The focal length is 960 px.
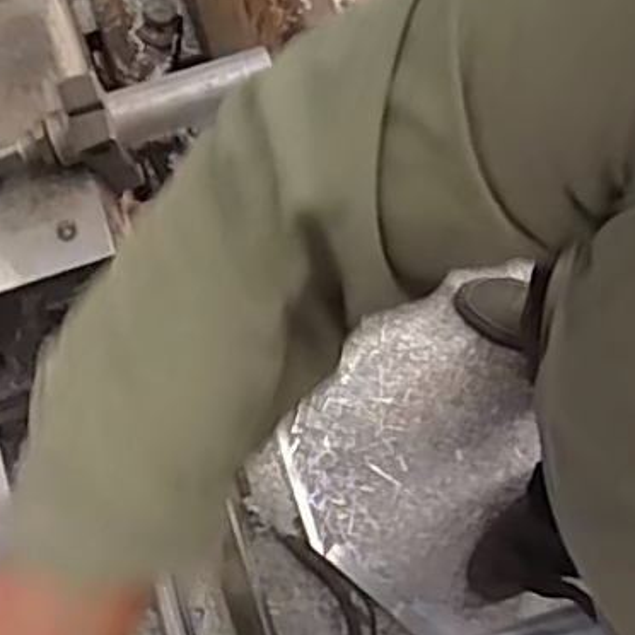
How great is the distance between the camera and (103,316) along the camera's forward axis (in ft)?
1.22

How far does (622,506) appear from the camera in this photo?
397 mm

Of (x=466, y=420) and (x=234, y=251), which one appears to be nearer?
(x=234, y=251)

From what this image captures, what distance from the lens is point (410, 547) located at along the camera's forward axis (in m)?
1.44

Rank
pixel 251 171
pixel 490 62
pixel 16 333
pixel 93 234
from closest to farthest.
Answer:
pixel 490 62
pixel 251 171
pixel 93 234
pixel 16 333

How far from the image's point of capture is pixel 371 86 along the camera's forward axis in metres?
0.30

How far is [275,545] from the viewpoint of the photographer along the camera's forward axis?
1.21m

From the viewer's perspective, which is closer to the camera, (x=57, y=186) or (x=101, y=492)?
(x=101, y=492)

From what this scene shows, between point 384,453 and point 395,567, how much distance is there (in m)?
0.17

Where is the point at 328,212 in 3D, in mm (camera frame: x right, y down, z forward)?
(4, -34, 311)

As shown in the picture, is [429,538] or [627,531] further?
[429,538]

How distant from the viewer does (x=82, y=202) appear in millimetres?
635

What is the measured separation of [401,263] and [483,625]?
1.19 m

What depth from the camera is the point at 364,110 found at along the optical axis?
0.994ft

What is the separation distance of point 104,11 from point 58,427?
919 millimetres

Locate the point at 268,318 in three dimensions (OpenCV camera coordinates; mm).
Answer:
(-18, 0, 358)

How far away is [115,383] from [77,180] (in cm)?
30.9

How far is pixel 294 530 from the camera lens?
3.986ft

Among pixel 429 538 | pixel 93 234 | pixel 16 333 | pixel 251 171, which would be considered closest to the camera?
pixel 251 171

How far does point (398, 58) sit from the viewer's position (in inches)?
11.54

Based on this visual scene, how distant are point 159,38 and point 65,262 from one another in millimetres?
619

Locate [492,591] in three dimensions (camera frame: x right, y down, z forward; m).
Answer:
(0.257, 0.402, 1.427)

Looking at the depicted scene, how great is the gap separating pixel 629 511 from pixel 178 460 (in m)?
0.18
